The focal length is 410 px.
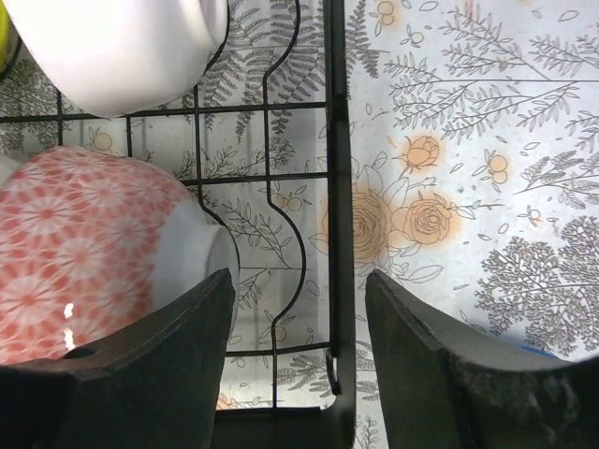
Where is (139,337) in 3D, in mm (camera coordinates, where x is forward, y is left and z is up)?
(84, 33, -24)

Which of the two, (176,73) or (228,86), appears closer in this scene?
(176,73)

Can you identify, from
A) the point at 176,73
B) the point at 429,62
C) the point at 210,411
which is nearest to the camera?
the point at 210,411

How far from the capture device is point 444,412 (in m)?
0.068

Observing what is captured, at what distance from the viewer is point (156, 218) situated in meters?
0.143

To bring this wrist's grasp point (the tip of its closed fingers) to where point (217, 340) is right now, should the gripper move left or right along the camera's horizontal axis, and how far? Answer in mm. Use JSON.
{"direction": "left", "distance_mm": 25}

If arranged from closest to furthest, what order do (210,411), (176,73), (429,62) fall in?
1. (210,411)
2. (176,73)
3. (429,62)

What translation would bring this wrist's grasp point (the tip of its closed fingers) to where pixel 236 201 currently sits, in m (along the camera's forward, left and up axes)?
(0.084, 0.036, 0.033)

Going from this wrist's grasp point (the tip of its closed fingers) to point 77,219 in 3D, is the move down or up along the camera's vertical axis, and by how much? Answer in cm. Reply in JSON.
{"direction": "up", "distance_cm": 2.2}

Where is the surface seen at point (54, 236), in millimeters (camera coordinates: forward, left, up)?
(129, 79, -4)

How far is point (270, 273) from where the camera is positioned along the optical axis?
0.770ft

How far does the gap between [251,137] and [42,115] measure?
4.74 inches

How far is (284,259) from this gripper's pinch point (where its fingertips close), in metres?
0.086

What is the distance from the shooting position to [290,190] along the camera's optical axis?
23.3 centimetres

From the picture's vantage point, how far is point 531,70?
0.758 ft

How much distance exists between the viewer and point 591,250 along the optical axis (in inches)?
9.26

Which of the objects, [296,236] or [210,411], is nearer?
[210,411]

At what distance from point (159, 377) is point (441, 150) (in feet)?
0.668

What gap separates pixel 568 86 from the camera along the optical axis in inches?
9.11

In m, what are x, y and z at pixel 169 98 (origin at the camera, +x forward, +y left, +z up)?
(0.177, 0.057, 0.055)

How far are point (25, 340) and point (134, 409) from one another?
0.081m

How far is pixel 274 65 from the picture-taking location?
0.230 metres

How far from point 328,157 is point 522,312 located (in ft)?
0.480

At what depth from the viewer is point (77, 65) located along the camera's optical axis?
14.2 cm

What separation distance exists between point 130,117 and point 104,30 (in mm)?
99

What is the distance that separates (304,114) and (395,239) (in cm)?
8.9

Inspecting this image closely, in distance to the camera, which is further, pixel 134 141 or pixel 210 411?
pixel 134 141
